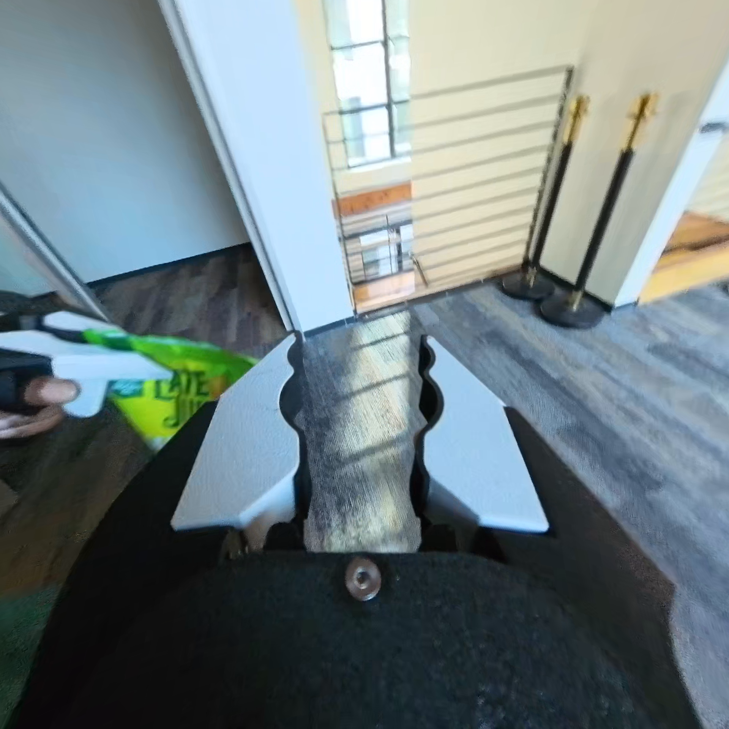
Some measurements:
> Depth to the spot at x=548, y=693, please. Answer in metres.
roughly 0.039 metres
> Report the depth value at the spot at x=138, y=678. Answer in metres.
roughly 0.040 metres
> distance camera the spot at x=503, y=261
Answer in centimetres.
roughly 219.4 centimetres
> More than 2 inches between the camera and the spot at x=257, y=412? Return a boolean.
true
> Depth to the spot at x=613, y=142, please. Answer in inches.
roughly 58.1 inches
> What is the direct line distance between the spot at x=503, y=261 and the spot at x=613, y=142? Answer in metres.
roughly 0.816 metres
